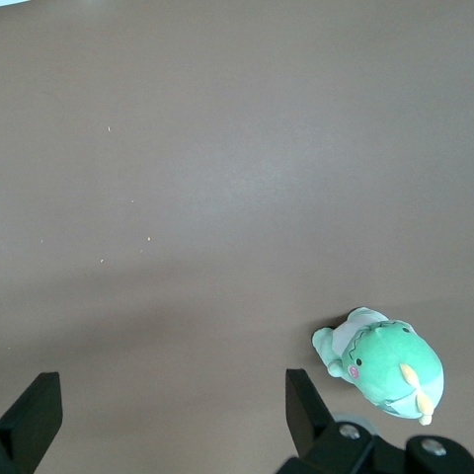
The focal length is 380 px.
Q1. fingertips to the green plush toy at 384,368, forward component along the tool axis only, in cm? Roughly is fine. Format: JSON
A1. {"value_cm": 25}

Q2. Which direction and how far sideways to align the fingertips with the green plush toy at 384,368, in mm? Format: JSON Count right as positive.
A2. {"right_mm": 222}

